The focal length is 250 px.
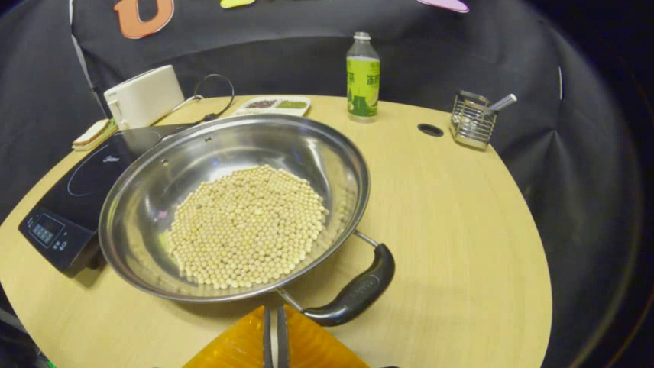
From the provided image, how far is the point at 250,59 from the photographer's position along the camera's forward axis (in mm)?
660

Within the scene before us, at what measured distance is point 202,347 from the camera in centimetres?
14.3

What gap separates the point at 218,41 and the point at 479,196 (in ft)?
2.69

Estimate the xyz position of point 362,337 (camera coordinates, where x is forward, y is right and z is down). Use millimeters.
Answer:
(164, 38, 140)

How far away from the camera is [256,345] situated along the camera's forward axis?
0.278ft

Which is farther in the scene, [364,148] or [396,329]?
[364,148]

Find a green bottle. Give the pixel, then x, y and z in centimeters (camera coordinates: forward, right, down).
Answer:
[363,79], at (42.6, 7.8, -22.3)

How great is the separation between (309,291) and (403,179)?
0.22 metres

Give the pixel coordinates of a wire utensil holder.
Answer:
(473, 119)

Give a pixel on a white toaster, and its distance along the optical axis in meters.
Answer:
(144, 95), 0.467 meters

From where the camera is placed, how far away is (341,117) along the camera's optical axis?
1.705 feet

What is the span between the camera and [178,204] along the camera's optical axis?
0.830 feet

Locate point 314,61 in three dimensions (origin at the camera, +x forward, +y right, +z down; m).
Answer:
(0.660, -0.015, -0.422)

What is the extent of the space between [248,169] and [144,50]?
2.725ft

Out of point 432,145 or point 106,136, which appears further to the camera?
point 106,136

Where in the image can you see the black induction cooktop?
[73,195]

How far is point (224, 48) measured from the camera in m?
0.63

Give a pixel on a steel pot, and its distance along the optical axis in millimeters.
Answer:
[237,217], 244 millimeters

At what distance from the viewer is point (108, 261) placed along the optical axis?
0.402 feet

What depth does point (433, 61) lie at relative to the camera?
0.60m

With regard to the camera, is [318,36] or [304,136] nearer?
[304,136]

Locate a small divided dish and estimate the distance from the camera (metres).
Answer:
[272,104], 0.543 metres

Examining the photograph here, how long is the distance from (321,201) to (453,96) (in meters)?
0.67
